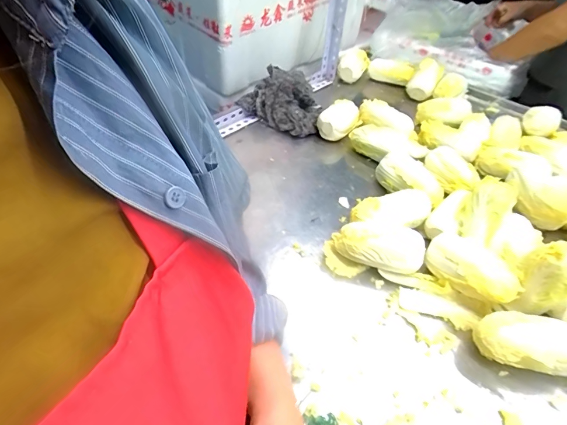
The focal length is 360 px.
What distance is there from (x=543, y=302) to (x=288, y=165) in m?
0.478

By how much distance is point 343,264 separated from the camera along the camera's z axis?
57.2 centimetres

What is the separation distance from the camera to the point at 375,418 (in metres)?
0.418

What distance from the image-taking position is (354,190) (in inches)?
27.53

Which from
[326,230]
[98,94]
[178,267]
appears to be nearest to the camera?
[98,94]

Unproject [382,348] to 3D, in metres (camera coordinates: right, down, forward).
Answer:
(0.132, 0.180, 0.483)

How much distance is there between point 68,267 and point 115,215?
1.20 inches

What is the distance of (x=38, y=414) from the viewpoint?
5.60 inches

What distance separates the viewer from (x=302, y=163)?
0.751 metres

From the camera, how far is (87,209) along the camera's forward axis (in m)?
0.163

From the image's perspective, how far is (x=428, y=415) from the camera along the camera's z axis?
42.9 cm

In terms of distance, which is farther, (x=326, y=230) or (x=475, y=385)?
(x=326, y=230)

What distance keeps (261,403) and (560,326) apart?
42.1cm

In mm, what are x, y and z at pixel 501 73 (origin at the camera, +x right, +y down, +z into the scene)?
(578, -370, 963)

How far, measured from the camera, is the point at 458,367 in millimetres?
481

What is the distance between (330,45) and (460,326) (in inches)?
29.13

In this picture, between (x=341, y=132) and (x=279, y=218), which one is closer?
(x=279, y=218)

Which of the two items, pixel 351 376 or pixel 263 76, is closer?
pixel 351 376

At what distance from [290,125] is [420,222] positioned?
1.164ft

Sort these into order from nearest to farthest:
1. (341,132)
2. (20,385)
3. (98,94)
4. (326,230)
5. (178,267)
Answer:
(20,385)
(98,94)
(178,267)
(326,230)
(341,132)

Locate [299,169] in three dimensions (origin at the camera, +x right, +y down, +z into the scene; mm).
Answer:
(32, -87, 736)

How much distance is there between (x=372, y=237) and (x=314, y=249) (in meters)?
0.103

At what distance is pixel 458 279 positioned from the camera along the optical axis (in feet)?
1.709
